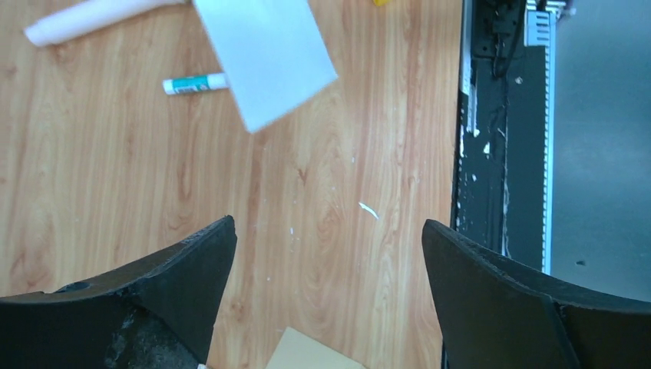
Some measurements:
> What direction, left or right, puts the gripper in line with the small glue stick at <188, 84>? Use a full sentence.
To center on the small glue stick at <188, 84>, the arm must translate left.
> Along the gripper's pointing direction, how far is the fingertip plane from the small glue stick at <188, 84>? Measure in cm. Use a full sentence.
The gripper's remaining advance to be level with the small glue stick at <188, 84> is 29.7 cm.
